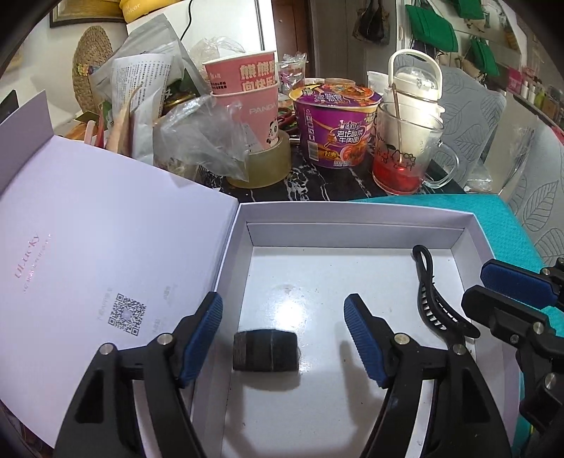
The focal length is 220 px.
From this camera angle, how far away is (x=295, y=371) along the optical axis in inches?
5.37

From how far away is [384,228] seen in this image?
171mm

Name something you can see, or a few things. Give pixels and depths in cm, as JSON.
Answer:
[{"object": "black hair clip", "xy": [432, 299], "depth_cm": 13.8}, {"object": "tape roll", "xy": [264, 169], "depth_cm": 27.3}, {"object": "purple noodle bowl", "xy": [335, 130], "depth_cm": 25.0}, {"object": "shallow white box", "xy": [353, 208], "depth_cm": 16.3}, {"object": "small dark block", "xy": [265, 351], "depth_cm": 11.5}]

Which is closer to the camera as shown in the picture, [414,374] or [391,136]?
[414,374]

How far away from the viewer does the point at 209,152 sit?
184 mm

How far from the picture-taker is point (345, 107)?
21.7 cm

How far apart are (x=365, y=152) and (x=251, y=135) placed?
0.649 ft

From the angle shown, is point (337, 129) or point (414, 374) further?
point (337, 129)

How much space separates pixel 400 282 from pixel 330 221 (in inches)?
3.37

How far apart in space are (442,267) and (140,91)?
439 mm

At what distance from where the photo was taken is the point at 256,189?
287 mm

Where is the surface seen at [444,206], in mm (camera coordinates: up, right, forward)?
(41, 210, 218)

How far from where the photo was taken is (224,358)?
12.8 cm

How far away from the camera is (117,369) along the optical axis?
5.3 cm

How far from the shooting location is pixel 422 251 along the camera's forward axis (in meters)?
0.17

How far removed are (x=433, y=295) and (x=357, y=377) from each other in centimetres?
8.8

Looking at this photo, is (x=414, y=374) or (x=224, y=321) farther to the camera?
(x=224, y=321)

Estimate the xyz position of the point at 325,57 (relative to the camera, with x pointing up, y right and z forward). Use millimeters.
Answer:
(2667, 655, 2314)
